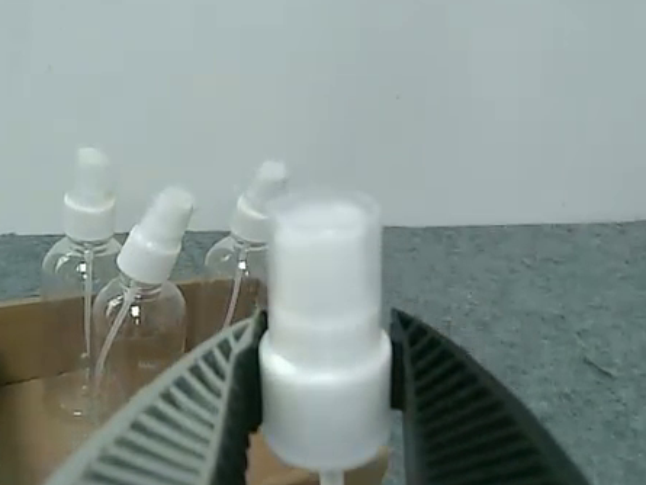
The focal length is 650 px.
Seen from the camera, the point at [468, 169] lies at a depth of 0.645 metres.
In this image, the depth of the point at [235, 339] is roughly 0.125 metres.
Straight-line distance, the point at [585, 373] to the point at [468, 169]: 0.229 metres.
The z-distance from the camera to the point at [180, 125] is 0.552 metres.
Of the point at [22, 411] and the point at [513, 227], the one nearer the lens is the point at [22, 411].
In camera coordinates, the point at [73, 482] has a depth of 0.088 metres.
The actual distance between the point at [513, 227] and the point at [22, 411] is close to 0.495 metres.
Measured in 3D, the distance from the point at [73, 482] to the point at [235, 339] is 0.042 metres.
